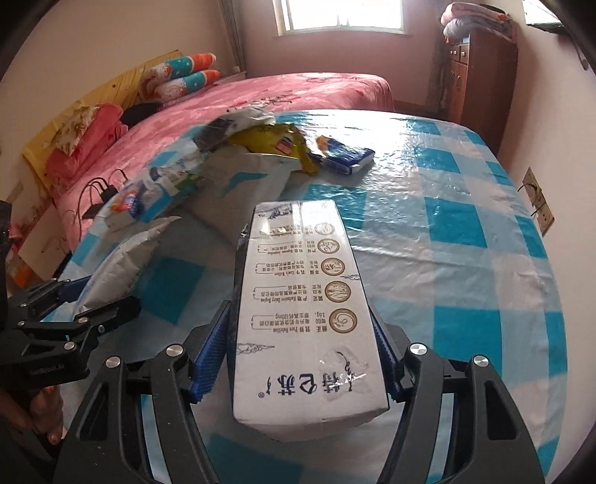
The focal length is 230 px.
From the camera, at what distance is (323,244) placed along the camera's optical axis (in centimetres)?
10.6

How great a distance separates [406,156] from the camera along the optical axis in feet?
0.780

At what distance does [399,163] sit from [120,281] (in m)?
0.285

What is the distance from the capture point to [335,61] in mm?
1825

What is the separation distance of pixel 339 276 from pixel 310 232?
28 mm

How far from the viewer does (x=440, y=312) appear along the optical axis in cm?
12.2

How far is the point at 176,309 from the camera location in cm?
15.0

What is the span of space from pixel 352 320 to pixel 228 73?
313.2 cm

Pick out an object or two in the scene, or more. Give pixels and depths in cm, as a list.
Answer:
- long white milk-carton box (302, 309): 8.6 cm
- wipes pack (119, 268): 12.1 cm
- blue packet (346, 156): 22.2 cm
- yellow bag (276, 145): 19.7 cm

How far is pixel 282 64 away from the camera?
2.051m

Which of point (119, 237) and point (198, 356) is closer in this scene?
point (198, 356)

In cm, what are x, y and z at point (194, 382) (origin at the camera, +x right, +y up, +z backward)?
(-3.5, -4.5, -6.0)

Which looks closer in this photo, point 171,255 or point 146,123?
point 171,255

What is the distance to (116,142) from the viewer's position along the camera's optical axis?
44.24 inches

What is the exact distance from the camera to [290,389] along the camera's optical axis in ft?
0.205

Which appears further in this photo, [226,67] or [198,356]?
[226,67]

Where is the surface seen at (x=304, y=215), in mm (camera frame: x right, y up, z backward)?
(2, 16, -120)

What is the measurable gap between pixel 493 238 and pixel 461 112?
4.443ft
